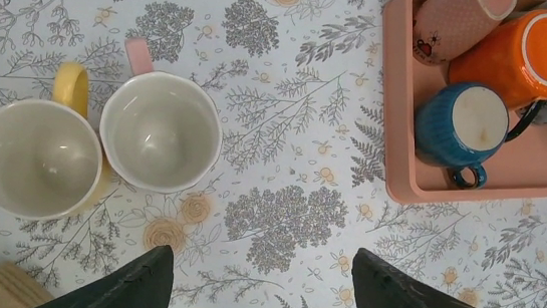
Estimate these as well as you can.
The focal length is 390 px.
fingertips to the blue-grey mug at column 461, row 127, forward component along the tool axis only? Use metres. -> 0.211 m
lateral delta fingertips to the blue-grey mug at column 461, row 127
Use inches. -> right 7.2 in
